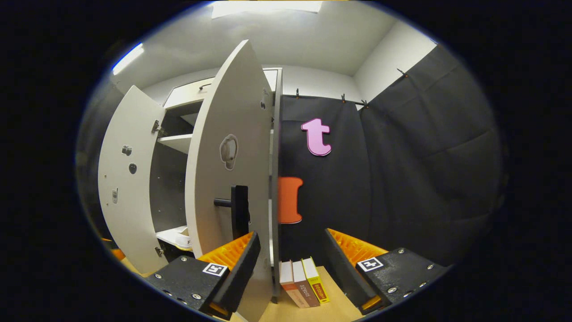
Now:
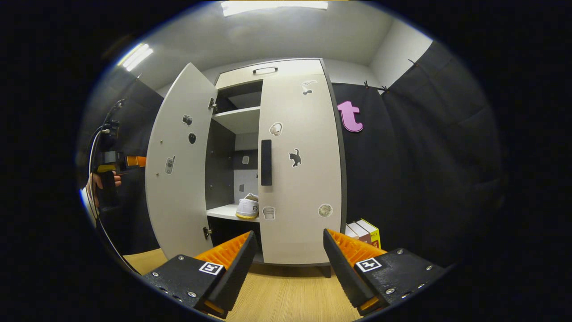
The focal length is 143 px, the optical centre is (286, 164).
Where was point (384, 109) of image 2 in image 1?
[360, 128]
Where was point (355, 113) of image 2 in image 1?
[323, 133]
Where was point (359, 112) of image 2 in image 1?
[328, 132]
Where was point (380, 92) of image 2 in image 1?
[358, 107]
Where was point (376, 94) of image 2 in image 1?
[353, 109]
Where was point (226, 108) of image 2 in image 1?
[174, 130]
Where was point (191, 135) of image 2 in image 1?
[131, 165]
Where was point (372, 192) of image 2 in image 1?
[336, 224]
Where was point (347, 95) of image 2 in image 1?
[318, 112]
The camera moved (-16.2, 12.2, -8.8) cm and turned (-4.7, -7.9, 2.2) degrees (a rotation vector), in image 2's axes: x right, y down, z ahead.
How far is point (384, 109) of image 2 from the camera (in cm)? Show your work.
In image 1: (360, 128)
Lens distortion: too large to triangulate
Depth by eye ≈ 93.3 cm
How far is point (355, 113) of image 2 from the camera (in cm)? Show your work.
In image 1: (323, 133)
Lens distortion: too large to triangulate
Depth by eye ≈ 95.6 cm
